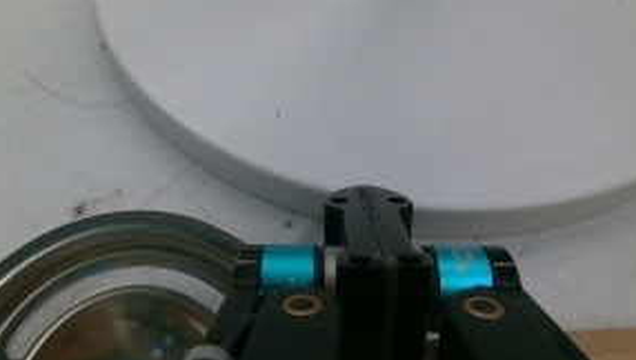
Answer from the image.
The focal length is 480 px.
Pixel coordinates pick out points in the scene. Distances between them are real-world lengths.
Prompt: Between point (74, 352) and point (479, 85), what's the distance?
Response: 11.2 cm

Prompt: Between point (545, 305) and point (463, 338), what's the distance?
Response: 5.6 cm

Prompt: Between point (521, 81) and point (410, 130), what's the distance?
Response: 3.5 cm

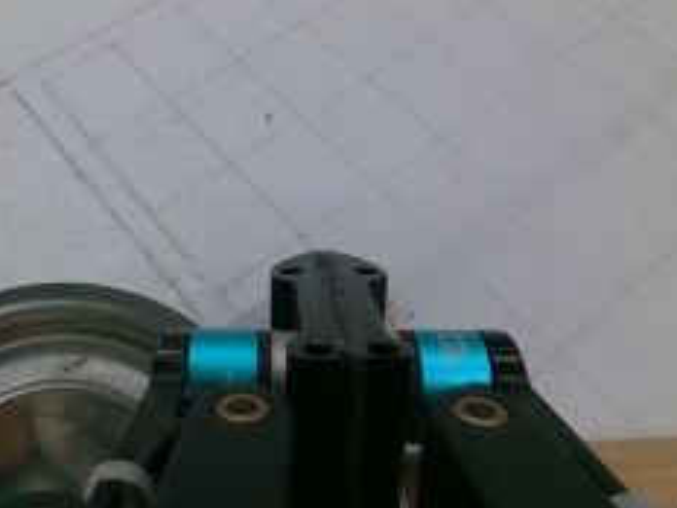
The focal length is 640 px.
Prompt: Between point (261, 217) and point (16, 354), what's the distance?
Response: 5.3 cm

Prompt: Between point (234, 59) and point (573, 407), what's the distance?
Response: 10.3 cm

Prompt: Between point (412, 132) and point (24, 442), what's the distance?
Response: 9.7 cm

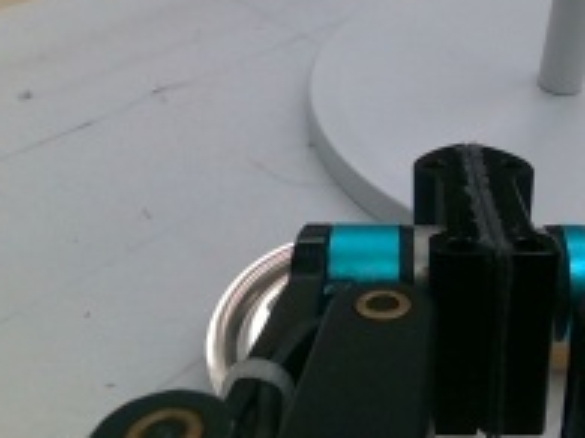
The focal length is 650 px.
Prompt: Between point (508, 376) and point (280, 4), what's the distance?
Response: 31.0 cm

Prompt: Between point (520, 409) and point (223, 100), what's the distance?
Response: 22.7 cm

Prompt: Between point (382, 322) and point (226, 100), what's the distance?
Response: 22.8 cm

